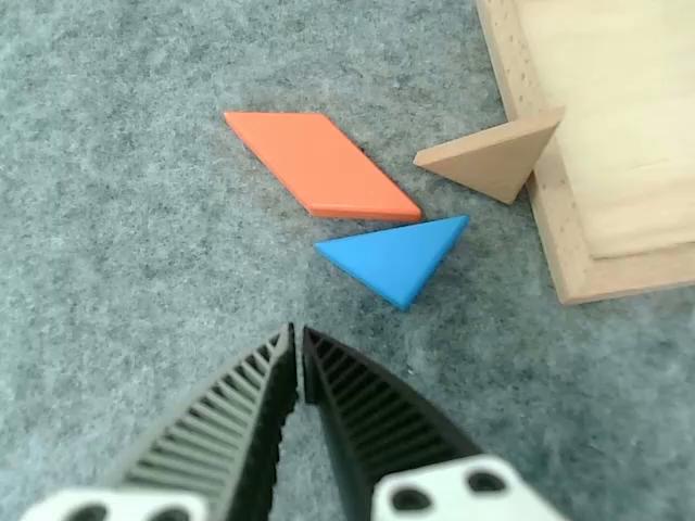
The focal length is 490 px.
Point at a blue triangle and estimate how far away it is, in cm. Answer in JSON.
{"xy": [397, 256], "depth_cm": 14.7}
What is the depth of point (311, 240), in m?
0.161
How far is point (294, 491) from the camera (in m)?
0.141
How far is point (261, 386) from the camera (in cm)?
10.1
